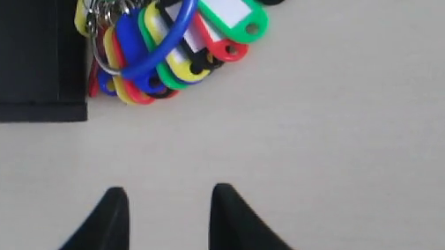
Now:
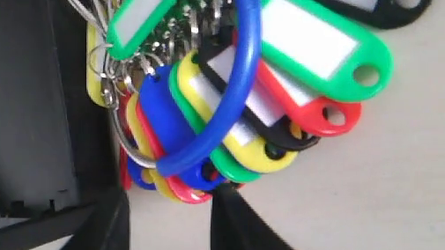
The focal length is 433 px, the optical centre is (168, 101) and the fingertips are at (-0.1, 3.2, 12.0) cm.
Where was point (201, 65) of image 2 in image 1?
[160, 10]
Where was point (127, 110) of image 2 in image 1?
[104, 37]
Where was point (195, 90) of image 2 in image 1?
[153, 24]
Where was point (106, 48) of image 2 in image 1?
out of view
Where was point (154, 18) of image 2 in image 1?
out of view
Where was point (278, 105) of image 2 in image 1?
[201, 40]
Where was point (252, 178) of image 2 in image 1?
[181, 86]
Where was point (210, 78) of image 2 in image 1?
[164, 19]
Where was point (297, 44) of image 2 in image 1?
[218, 5]
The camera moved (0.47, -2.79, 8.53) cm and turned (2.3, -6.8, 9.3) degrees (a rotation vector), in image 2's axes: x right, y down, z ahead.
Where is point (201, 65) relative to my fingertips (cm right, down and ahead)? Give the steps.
Match in image 1: (160, 10)
Lens distortion: small
Corrected for the turn = (160, 10) rotated by (-2.3, 6.8, -9.3) degrees = (198, 26)
Disparity in y = 26 - 65 = -39 px
Pixels from centre = 26 - 101 = -75 px
Depth = (focal length × move down - pixels from centre × move ahead) / disparity = (433 × (-2.79) - (-75) × 8.53) / (-39) = (-1208.07 - (-639.75)) / (-39) = -568.32 / (-39) = 14.6 cm
Right of the camera = (x - centre x) × depth / focal length = (201 - 168) × 14.6 / 433 = 1.1 cm
Down from the camera = (y - centre y) × depth / focal length = (65 - 101) × 14.6 / 433 = -1.2 cm
From the fingertips = (right, down, depth) - fingertips = (1.1, -1.2, 14.6) - (-0.1, 3.2, 12.0) = (1.2, -4.4, 2.6) cm
Between the fingers? no
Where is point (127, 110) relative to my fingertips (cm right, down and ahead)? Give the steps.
Match in image 1: (104, 37)
Lens distortion: small
Corrected for the turn = (104, 37) rotated by (-2.3, 6.8, -9.3) degrees = (148, 62)
Disparity in y = 62 - 110 = -48 px
Pixels from centre = 62 - 101 = -39 px
Depth = (focal length × move down - pixels from centre × move ahead) / disparity = (433 × (-2.79) - (-39) × 8.53) / (-48) = (-1208.07 - (-332.67)) / (-48) = -875.4 / (-48) = 18.2 cm
Right of the camera = (x - centre x) × depth / focal length = (127 - 168) × 18.2 / 433 = -1.7 cm
Down from the camera = (y - centre y) × depth / focal length = (110 - 101) × 18.2 / 433 = 0.4 cm
From the fingertips = (right, down, depth) - fingertips = (-1.7, 0.4, 18.2) - (-0.1, 3.2, 12.0) = (-1.6, -2.8, 6.2) cm
Between the fingers? no
